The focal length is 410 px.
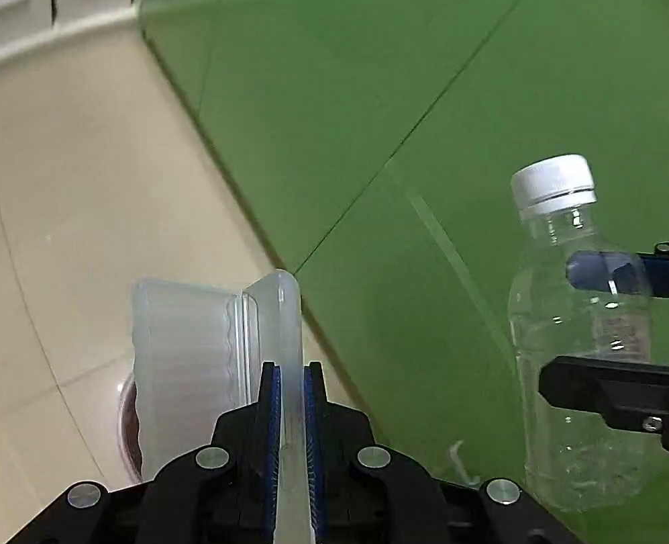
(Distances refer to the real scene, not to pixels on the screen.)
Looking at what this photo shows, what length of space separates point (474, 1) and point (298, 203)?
39.7 centimetres

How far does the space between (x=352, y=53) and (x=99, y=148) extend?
0.620 m

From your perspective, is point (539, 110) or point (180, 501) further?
point (539, 110)

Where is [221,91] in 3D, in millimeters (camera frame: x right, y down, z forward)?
(-192, -316, 652)

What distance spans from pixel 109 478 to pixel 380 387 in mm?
472

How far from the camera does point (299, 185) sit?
0.580 meters

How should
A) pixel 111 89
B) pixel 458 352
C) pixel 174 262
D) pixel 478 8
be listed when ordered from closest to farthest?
pixel 478 8 < pixel 458 352 < pixel 174 262 < pixel 111 89

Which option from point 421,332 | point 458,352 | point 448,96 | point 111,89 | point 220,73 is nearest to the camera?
point 448,96

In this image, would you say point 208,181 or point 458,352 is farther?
point 208,181

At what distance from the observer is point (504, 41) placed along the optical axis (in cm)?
25.5

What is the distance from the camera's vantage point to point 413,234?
43.3 centimetres

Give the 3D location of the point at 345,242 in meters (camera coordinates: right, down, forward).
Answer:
(0.014, -0.039, 0.543)

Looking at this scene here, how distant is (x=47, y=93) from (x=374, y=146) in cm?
82.3

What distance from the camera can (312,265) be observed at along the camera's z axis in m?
0.645

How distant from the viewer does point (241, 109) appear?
24.33 inches

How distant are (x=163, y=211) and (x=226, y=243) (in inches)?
5.53

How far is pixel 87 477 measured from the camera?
1.723 ft

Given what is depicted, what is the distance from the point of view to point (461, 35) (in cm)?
28.1

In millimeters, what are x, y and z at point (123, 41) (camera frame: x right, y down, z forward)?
(-536, -611, 857)

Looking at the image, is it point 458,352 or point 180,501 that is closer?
point 180,501

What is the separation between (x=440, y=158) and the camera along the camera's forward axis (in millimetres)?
362

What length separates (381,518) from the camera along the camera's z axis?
66 mm

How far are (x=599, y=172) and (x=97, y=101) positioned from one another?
3.125ft
